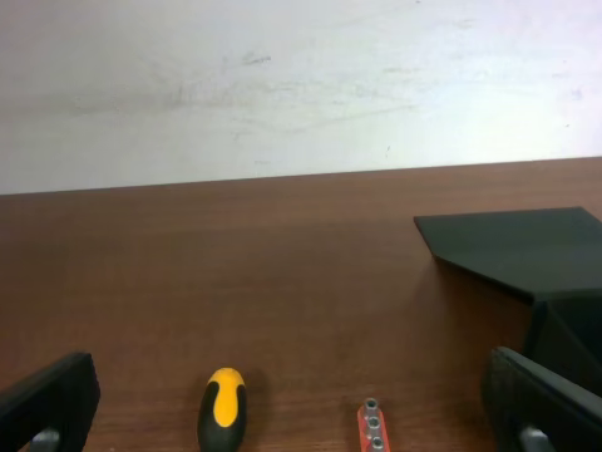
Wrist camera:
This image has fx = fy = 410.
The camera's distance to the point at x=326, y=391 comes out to 0.290 m.
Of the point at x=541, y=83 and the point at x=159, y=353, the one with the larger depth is the point at x=541, y=83.
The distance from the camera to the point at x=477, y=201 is 0.528 m.
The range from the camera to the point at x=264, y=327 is 0.347 m.
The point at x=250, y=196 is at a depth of 0.569 m.
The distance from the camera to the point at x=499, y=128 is 0.606 m.
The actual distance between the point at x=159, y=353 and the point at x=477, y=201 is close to 0.419 m.
